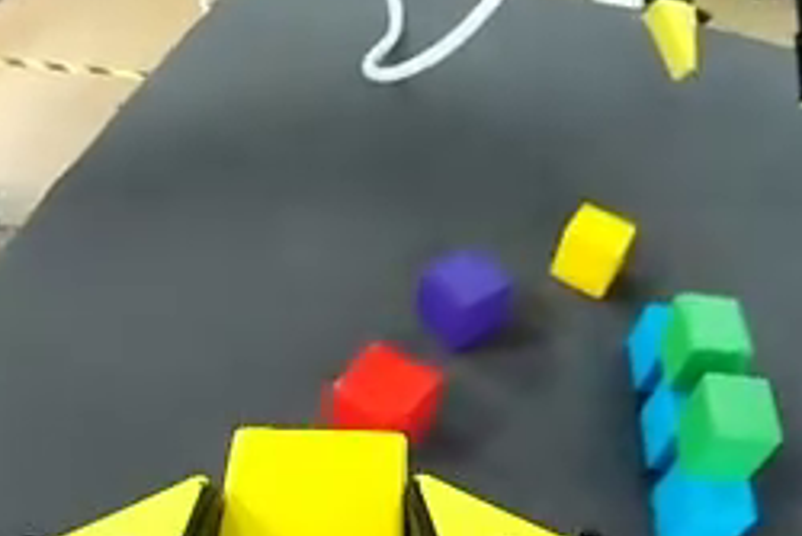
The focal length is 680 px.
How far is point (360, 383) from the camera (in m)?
0.254
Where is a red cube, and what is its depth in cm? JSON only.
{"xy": [389, 389], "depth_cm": 25.2}
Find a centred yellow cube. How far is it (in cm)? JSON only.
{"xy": [595, 245], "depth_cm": 32.1}
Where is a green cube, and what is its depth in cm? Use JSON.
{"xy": [733, 431], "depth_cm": 20.0}
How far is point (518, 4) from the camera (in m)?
0.632
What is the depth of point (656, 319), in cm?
28.0
